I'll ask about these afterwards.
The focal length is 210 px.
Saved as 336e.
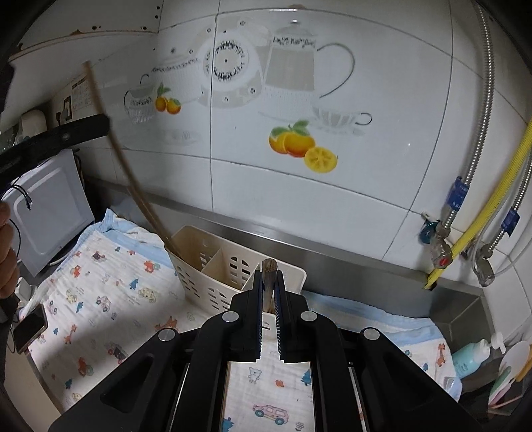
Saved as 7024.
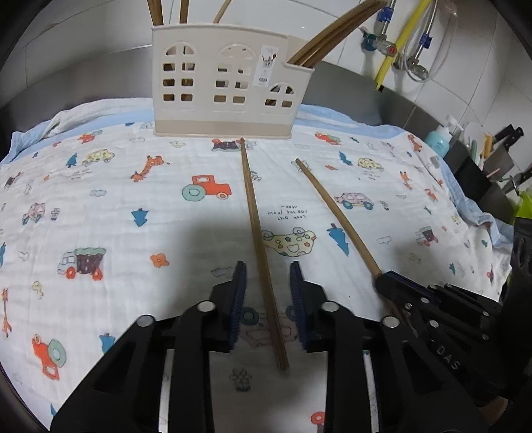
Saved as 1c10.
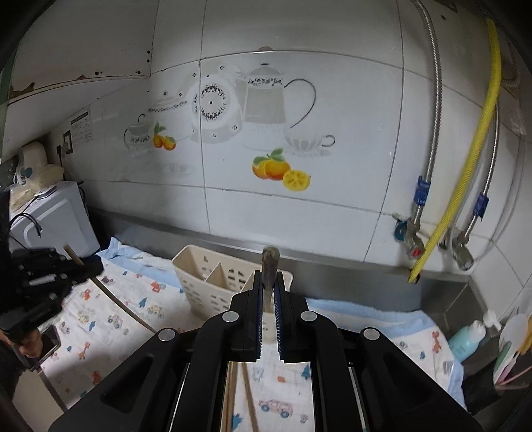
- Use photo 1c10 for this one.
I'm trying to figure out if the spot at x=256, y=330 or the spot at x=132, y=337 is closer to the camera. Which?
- The spot at x=256, y=330.
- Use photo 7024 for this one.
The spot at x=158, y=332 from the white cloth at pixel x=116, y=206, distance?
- Roughly 5.3 inches.
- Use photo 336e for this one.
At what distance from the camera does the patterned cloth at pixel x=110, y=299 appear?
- Roughly 12.4 inches.
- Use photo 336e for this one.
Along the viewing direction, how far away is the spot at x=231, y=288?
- Roughly 9.1 inches.
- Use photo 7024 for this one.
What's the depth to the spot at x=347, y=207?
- Roughly 8.3 inches.
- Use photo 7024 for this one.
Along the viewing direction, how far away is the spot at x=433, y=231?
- Roughly 9.0 inches.
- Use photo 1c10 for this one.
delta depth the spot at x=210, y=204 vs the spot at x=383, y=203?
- Roughly 3.9 inches.
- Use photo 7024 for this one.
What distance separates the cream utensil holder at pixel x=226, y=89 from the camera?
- Roughly 7.7 inches.
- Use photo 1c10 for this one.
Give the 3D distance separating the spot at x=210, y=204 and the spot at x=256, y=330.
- Roughly 14.2 inches.
